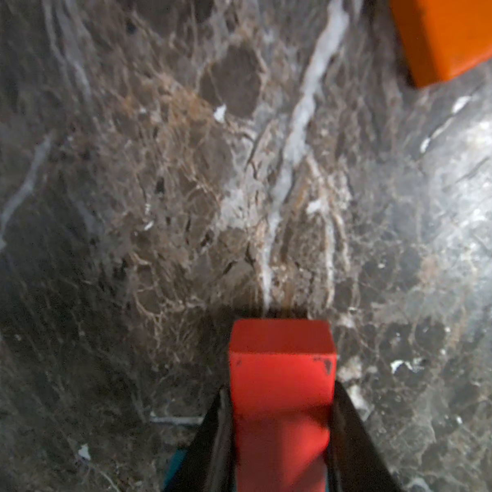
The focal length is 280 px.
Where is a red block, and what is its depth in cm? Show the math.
Pixel: (282, 352)
Opposite edges: (233, 405), (331, 405)
Size in pixels = 331 - 233 = 98 px
Physical size ≈ 2.8 cm
Distance = focal length * physical size / size in pixels = 280 * 2.8 / 98 = 8.0 cm
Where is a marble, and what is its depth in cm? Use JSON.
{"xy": [438, 219], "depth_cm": 8.3}
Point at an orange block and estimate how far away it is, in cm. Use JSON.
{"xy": [454, 33], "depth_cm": 5.7}
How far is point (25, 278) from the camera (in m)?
0.099
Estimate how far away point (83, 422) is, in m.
0.119
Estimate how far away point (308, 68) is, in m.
0.073
